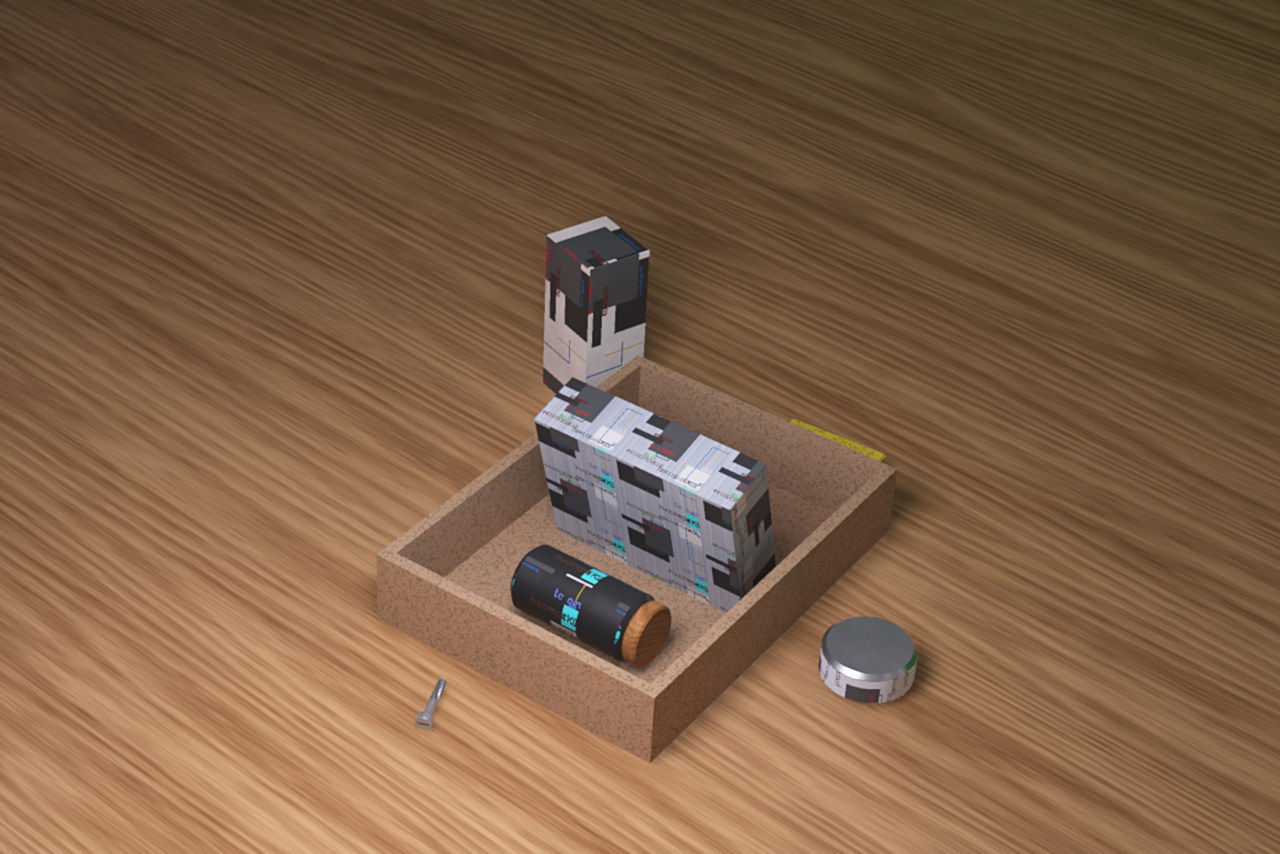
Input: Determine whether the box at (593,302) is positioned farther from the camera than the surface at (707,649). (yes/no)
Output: Yes
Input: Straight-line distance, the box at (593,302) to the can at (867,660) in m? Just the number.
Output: 0.48
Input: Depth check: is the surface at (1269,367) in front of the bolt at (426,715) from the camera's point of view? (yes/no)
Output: No
